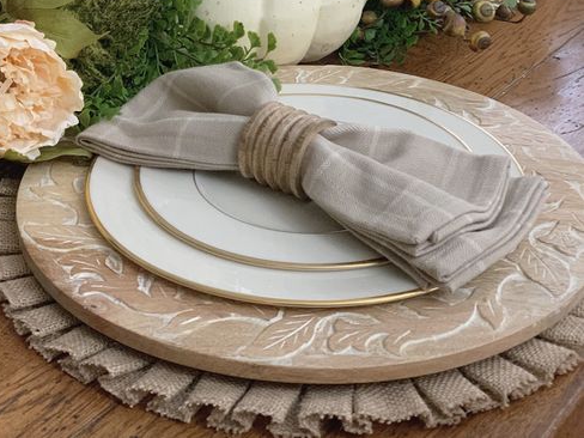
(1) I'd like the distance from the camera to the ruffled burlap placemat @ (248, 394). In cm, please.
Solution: The ruffled burlap placemat @ (248, 394) has a depth from the camera of 99.7 cm.
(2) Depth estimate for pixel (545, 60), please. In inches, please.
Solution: The range from the camera to pixel (545, 60) is 54.7 in.
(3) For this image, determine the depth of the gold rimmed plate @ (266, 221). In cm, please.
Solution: The gold rimmed plate @ (266, 221) sits 109.7 cm from the camera.
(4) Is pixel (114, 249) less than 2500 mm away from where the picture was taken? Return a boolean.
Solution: True
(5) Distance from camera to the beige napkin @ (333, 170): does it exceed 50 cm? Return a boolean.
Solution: True
